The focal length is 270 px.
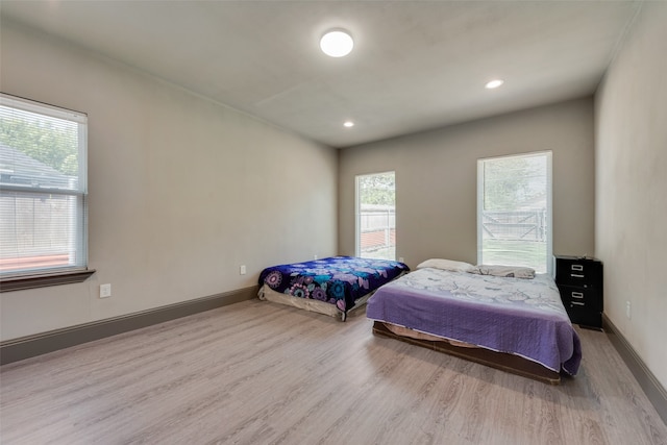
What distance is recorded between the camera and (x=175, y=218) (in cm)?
312

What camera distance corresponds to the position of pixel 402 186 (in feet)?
15.9

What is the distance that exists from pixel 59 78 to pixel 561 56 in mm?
4553

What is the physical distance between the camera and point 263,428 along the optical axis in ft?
4.91

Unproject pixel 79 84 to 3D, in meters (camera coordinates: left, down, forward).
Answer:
(2.31, -1.25, 2.44)

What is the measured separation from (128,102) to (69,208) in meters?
1.19

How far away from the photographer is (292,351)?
2381mm

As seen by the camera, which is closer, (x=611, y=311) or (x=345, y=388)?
(x=345, y=388)

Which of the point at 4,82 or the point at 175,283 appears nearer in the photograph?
the point at 4,82

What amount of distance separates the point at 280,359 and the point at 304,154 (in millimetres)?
3573

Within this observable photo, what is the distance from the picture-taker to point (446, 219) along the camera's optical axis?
172 inches

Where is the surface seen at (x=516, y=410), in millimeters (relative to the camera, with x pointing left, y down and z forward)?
(-1117, 1146, 1639)

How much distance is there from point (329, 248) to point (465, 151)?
2984mm

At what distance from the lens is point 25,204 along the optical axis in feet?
7.24

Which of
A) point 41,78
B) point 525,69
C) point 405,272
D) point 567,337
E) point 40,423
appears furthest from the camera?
point 405,272

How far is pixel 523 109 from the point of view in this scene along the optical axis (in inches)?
146

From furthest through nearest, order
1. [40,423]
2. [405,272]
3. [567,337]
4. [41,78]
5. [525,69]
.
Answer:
[405,272], [525,69], [41,78], [567,337], [40,423]

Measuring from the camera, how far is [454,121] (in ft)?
13.6

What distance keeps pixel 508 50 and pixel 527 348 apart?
253 centimetres

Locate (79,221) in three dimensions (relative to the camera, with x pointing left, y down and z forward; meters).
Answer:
(2.33, -0.01, 2.46)

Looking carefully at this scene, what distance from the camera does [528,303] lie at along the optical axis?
2229 mm

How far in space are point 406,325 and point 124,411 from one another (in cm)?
215

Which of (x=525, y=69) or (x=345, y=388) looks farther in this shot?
(x=525, y=69)
